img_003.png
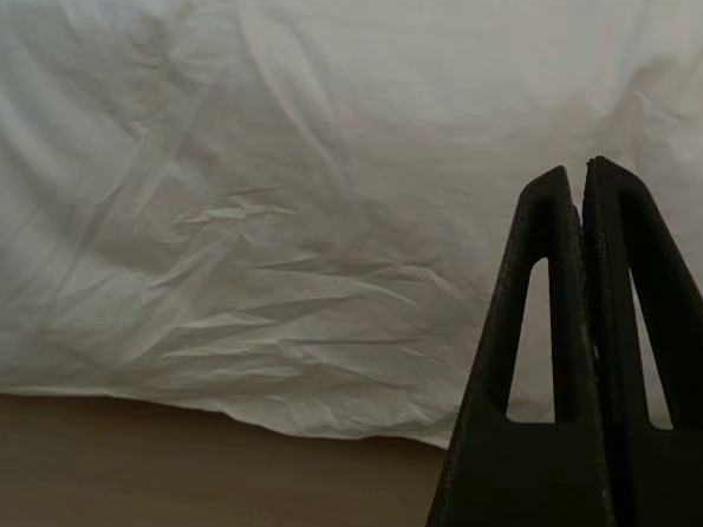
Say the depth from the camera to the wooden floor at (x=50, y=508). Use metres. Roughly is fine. 0.92
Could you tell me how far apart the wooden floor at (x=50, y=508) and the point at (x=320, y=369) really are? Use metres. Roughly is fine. 0.44
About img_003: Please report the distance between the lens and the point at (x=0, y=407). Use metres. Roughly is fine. 1.01
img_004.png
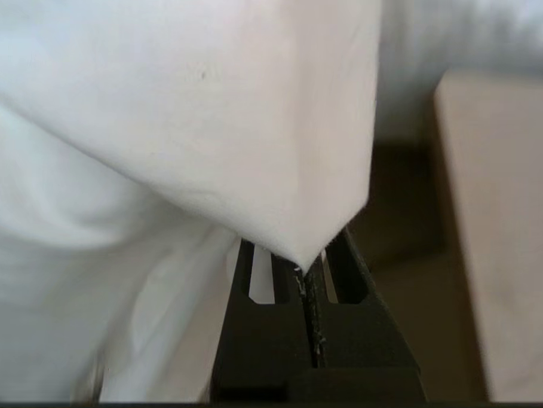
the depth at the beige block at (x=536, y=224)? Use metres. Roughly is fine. 0.29
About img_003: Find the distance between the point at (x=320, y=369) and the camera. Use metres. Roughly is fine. 0.63
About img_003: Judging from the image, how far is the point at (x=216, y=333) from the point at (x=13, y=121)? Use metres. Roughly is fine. 0.21
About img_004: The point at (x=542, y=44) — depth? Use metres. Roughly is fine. 0.33
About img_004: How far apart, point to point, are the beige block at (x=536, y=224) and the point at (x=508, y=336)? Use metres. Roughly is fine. 0.09
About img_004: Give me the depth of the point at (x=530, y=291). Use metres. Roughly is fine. 0.28
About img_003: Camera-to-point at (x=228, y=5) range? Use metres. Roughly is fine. 0.53
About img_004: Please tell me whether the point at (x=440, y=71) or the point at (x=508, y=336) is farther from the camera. point at (x=440, y=71)
